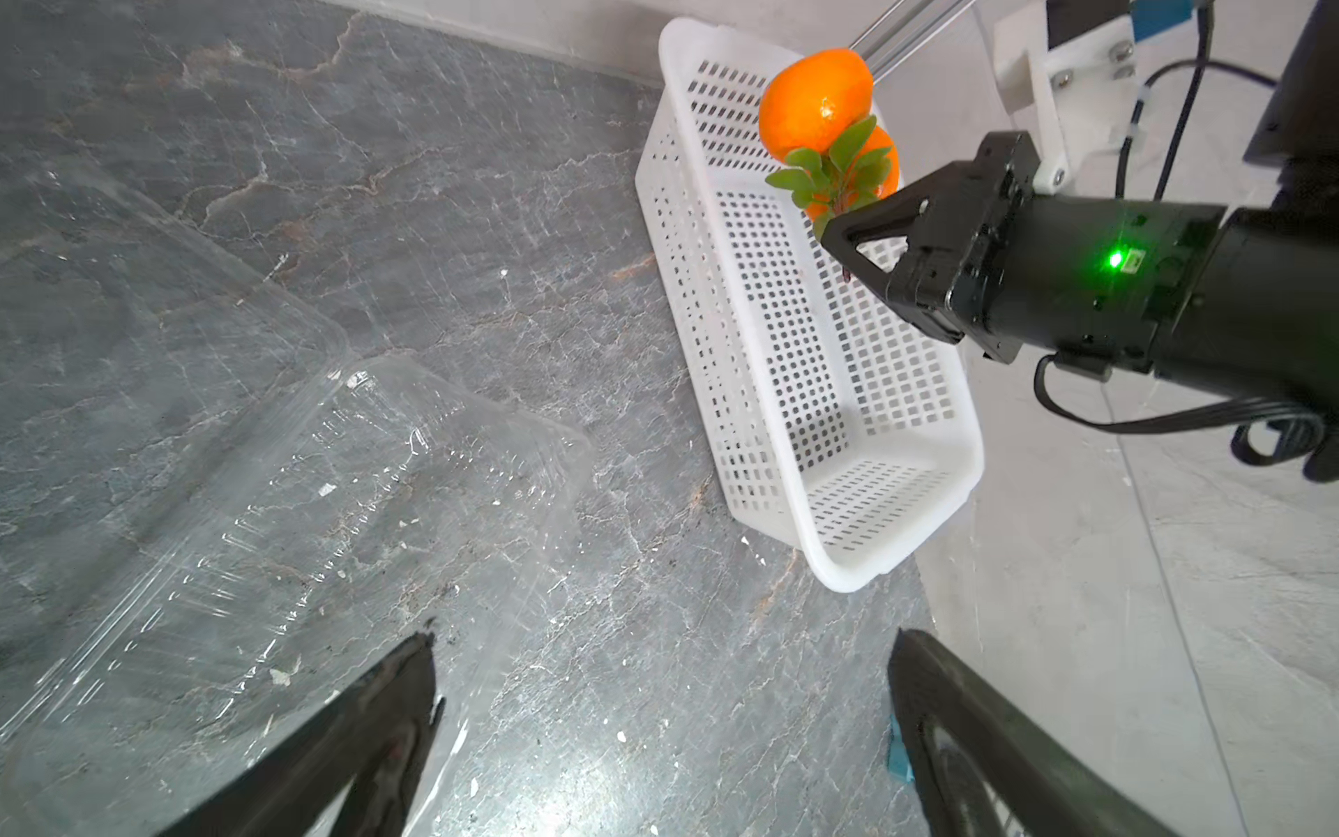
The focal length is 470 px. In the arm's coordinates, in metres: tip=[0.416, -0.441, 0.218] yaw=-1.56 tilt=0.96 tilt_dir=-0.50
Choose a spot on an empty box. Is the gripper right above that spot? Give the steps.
Empty box: pixel (327, 506)
Spot straight below the gripper: (452, 608)
Offset right in the image ≈ -0.063 m
Offset up in the image ≈ 0.045 m
Image right, in the arm's axes = (cos(yaw), sin(yaw)) = (cos(-1.56), sin(-1.56)) = (0.011, -1.000)
Image up, in the arm's axes = (-sin(yaw), cos(yaw)) = (1.000, 0.011)
Move = offset right * image right + offset up * image up = -0.063 * (0.011, -1.000) + 0.045 * (1.000, 0.011) = (0.044, 0.063) m
New position = tip + move = (0.416, -0.441) + (0.044, 0.063) = (0.460, -0.378) m
Length of the move = sqrt(0.044^2 + 0.063^2) = 0.077 m
Lined up (within 0.02 m)? 0.077 >= 0.02, so no
